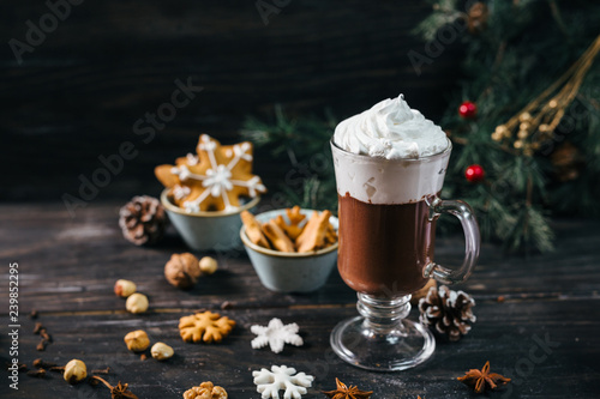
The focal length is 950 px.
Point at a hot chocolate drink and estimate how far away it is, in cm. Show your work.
Location: (391, 230)
Edge pixels: (387, 369), (396, 98)
Size in the image = sqrt((396 - 387)^2 + (369 - 98)^2) = 271 px
Real size ≈ 16.7 cm
Distance = focal length * real size / size in the image = 950 * 16.7 / 271 = 58.5 cm
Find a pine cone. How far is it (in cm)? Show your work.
Location: (448, 312)
Edge pixels: (421, 298), (471, 324)
Size in the image = sqrt((471 - 421)^2 + (324 - 298)^2) = 56 px
Real size ≈ 3.6 cm
Distance = focal length * real size / size in the image = 950 * 3.6 / 56 = 61.1 cm
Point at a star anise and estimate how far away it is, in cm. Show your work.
Location: (483, 379)
Edge pixels: (457, 379), (509, 379)
Size in the image = 509 - 457 = 52 px
Real size ≈ 3.1 cm
Distance = focal length * real size / size in the image = 950 * 3.1 / 52 = 56.6 cm
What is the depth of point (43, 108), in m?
0.85
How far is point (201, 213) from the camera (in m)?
0.72
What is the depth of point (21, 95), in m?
0.84
